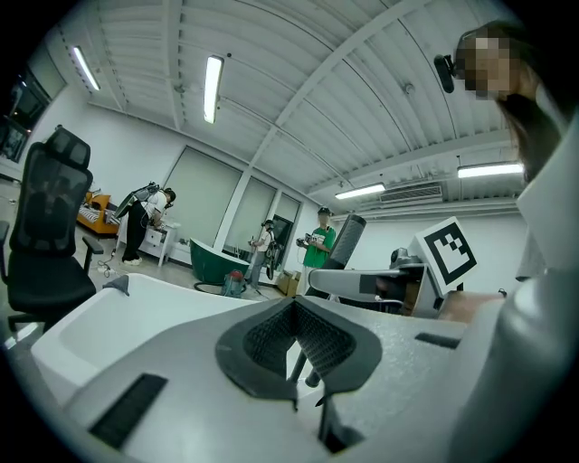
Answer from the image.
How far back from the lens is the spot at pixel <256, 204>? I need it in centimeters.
339.9 cm
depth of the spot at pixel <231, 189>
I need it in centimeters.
306.5 cm
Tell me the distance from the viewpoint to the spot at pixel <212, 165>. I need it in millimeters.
2792 mm
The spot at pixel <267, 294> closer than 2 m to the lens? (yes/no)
No
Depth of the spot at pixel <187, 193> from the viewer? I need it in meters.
2.556 m
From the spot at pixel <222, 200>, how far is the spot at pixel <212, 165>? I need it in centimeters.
89.2 cm
